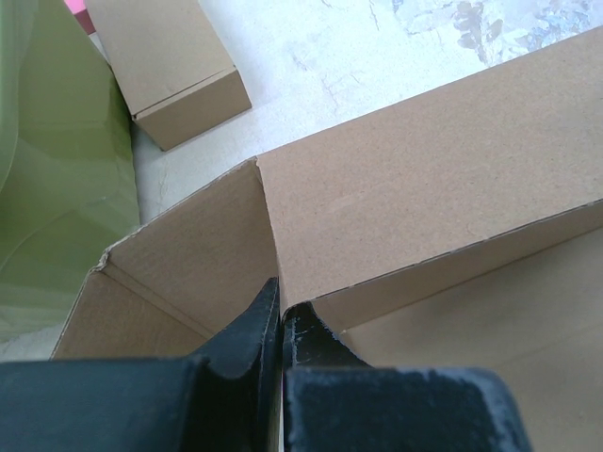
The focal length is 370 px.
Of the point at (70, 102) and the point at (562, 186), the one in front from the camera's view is the point at (562, 186).
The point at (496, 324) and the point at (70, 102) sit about 319 mm from each other.
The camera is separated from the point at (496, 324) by 260 mm.
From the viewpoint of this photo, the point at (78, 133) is 227 mm away.
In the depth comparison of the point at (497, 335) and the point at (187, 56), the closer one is the point at (497, 335).
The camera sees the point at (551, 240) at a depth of 259 mm.
